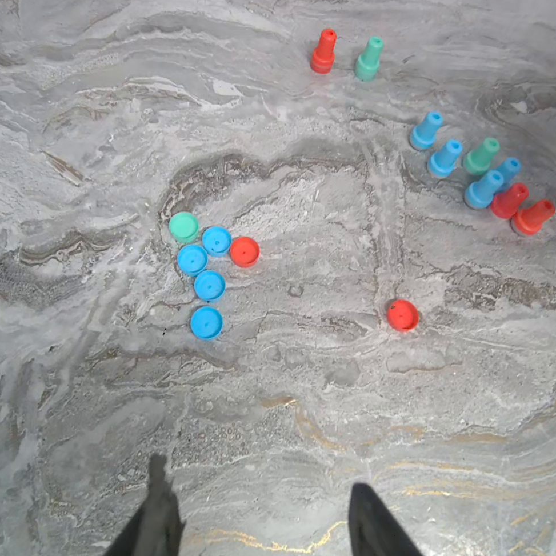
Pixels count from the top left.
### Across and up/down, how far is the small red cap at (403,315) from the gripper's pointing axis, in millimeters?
125 millimetres right / 86 millimetres down

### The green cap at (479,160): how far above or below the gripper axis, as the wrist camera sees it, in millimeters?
20 millimetres up

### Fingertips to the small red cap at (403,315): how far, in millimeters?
278 millimetres

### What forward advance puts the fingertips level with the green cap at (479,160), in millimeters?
348 millimetres

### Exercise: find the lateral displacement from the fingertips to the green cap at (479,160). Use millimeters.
223 millimetres right

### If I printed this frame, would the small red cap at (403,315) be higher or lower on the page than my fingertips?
higher

